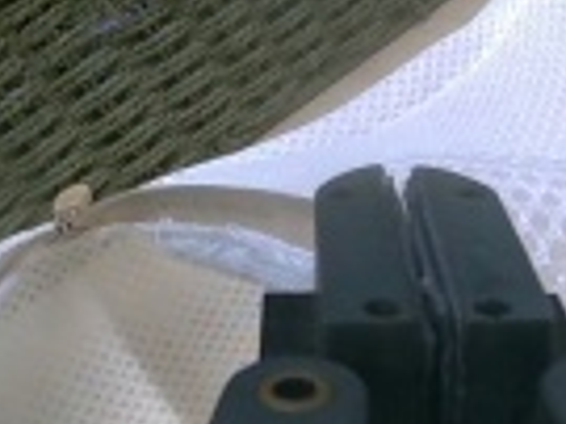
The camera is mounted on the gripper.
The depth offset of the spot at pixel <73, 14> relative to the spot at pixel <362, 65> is -52 millimetres.
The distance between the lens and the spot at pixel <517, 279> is 88 millimetres.
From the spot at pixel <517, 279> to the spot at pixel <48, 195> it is 258 millimetres.
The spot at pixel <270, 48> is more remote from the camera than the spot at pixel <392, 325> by 257 millimetres.
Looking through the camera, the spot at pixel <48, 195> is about 323 millimetres away.
